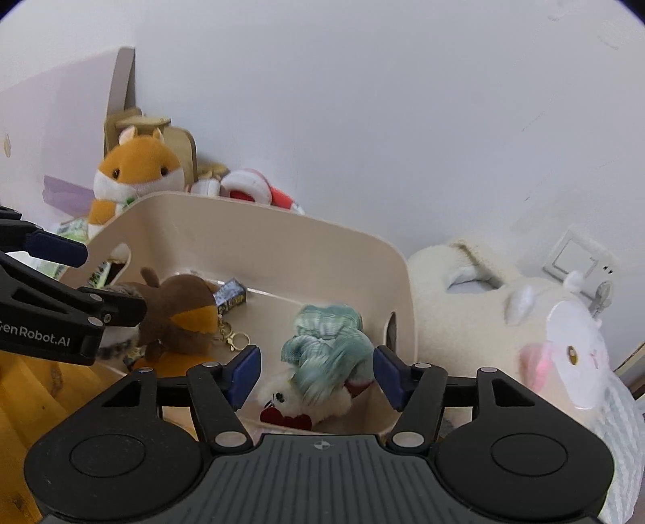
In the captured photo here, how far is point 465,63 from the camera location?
25.7 cm

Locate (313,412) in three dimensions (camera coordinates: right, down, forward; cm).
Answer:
(-0.5, 9.4, 20.6)

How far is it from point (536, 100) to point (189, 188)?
1.603ft

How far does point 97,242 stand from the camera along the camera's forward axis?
23.2 centimetres

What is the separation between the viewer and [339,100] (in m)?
0.345

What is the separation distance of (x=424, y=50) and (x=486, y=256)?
266 millimetres

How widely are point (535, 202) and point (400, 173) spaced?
0.201 metres

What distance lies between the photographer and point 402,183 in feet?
1.284

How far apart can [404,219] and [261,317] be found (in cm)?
24.7

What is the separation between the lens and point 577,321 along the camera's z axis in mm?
221

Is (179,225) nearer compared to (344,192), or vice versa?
(179,225)

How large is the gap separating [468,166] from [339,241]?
0.697ft

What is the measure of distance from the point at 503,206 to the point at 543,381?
27.4 cm

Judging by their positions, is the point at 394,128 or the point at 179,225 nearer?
the point at 179,225

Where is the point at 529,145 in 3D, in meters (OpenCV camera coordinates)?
(0.269, -0.176, 0.288)

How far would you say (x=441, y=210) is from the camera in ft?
1.297

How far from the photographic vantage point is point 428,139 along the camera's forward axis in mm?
340

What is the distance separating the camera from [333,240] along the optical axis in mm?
302

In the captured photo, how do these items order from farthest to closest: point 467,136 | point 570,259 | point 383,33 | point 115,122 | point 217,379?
point 115,122 > point 570,259 > point 467,136 > point 383,33 > point 217,379

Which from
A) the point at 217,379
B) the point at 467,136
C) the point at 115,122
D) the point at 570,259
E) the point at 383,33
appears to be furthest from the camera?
the point at 115,122

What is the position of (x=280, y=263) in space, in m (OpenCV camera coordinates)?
(-0.044, -0.021, 0.333)

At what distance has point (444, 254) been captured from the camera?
344 mm
